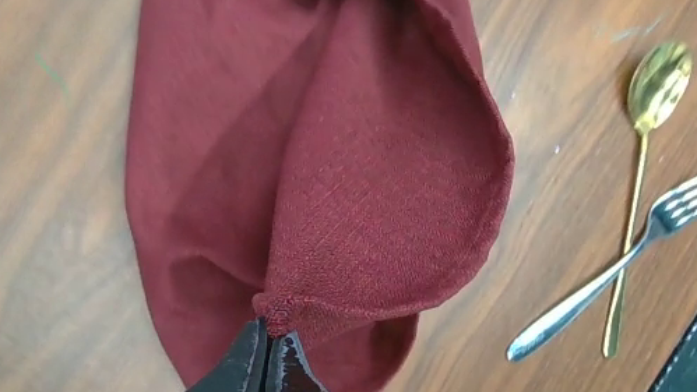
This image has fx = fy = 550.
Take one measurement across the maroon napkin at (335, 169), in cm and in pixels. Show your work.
Actual span ≈ 19.6 cm
Edges: (127, 169), (511, 169)
Apparent span = 511 − 127 = 384 px
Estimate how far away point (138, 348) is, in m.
0.322
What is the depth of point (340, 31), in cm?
29.8
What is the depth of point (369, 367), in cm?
30.6
